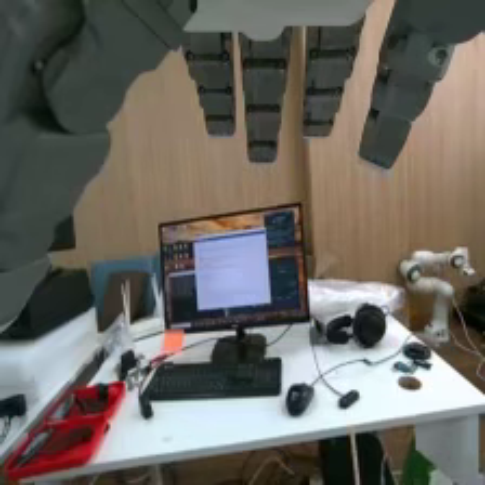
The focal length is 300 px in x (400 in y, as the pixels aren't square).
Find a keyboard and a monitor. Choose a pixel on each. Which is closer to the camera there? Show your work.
Keyboard: at (215, 379), depth ≈ 93.6 cm
Monitor: at (232, 271), depth ≈ 107.1 cm
Compare the depths: 93.6 < 107.1
Answer: keyboard
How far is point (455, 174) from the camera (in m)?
2.57
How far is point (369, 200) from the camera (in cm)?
248.7
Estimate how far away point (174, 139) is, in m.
2.63
